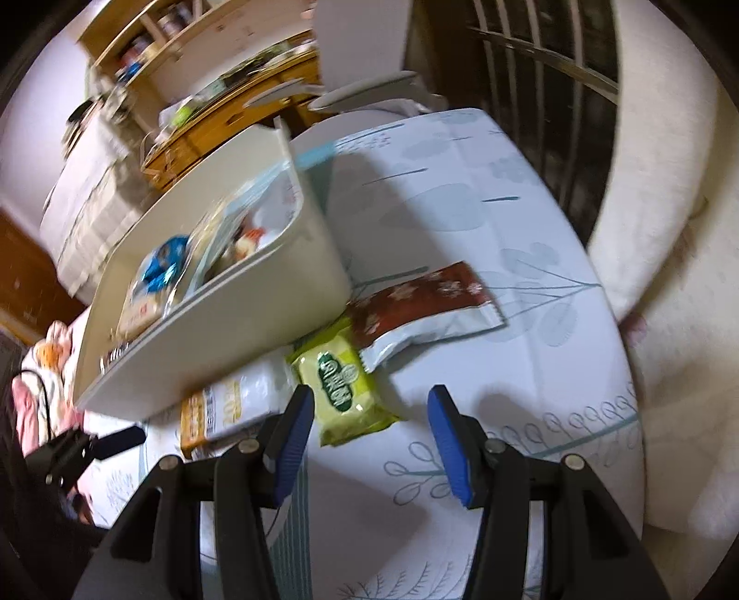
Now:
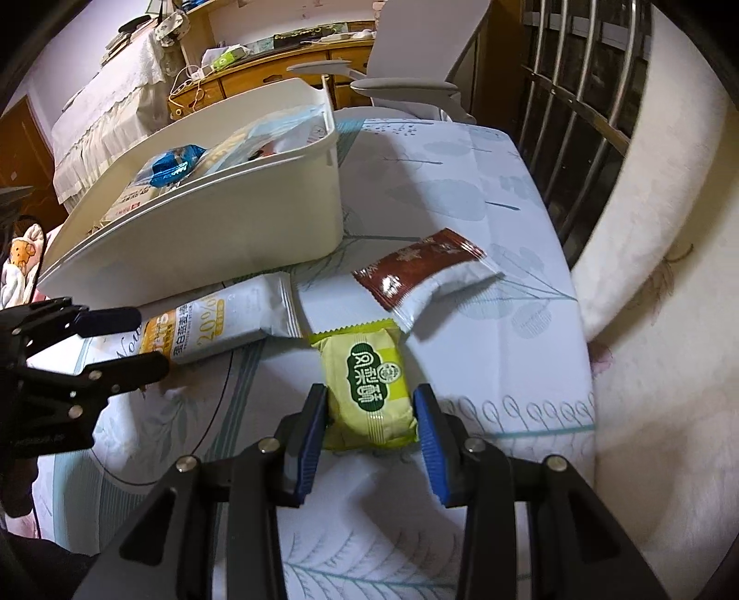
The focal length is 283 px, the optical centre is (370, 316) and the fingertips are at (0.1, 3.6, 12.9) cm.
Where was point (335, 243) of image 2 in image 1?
[345, 301]
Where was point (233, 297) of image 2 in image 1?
[245, 379]
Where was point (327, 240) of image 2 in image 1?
[335, 302]
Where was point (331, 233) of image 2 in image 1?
[337, 295]
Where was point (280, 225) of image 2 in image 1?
[284, 306]
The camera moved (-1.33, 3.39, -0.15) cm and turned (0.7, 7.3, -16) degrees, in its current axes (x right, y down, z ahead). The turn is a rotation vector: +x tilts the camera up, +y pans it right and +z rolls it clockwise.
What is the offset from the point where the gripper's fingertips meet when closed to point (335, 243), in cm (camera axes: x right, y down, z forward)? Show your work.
In image 1: (345, 301)
Lens distortion: small
With the camera's turn undone = (345, 301) rotated by (-0.7, -7.3, 16) degrees = (313, 293)
Disparity in y = 293 − 243 = 50 px
Pixels from centre = 293 − 316 = -23 px
Depth = (focal length × move down − pixels from centre × move ahead) / disparity = (283 × 3.39 − (-23) × (-0.15)) / 50 = (959.37 − 3.45) / 50 = 955.92 / 50 = 19.1 cm
Right of the camera ≈ -2.4 cm
Down from the camera ≈ -5.1 cm
Offset = (right, down, depth) − fingertips = (-2.4, -5.1, 19.1) − (0.1, 3.6, 12.9) = (-2.5, -8.7, 6.2) cm
If I closed now, would that point be between the fingertips? no
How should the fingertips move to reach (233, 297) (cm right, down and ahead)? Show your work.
In image 1: (245, 379)
Lens distortion: too large to triangulate
Depth by eye ≈ 16.2 cm
Right of the camera ≈ -8.5 cm
Down from the camera ≈ -1.2 cm
Offset = (right, down, depth) − fingertips = (-8.5, -1.2, 16.2) − (0.1, 3.6, 12.9) = (-8.6, -4.8, 3.3) cm
If I closed now, would that point be between the fingertips? no
